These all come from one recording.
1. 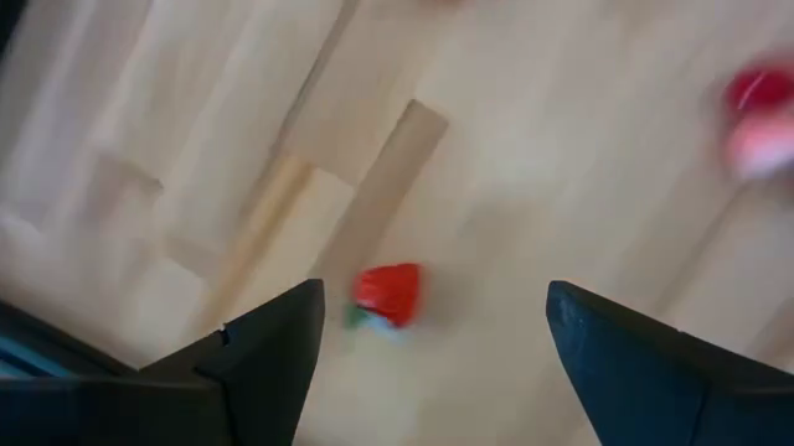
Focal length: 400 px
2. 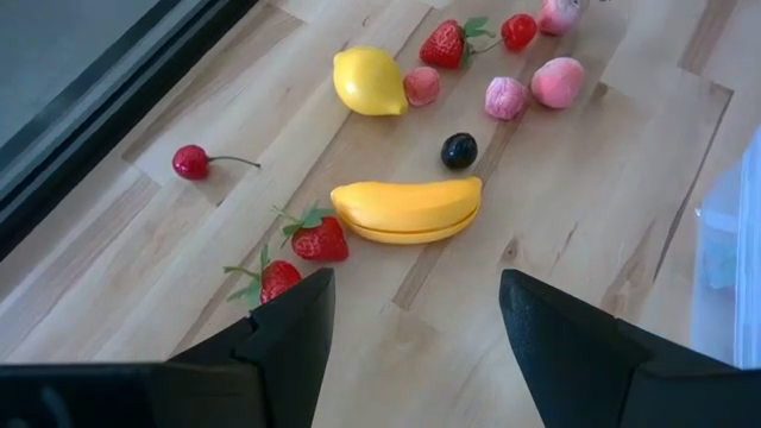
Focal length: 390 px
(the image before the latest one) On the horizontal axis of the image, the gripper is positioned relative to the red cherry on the left.
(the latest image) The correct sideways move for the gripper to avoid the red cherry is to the left.
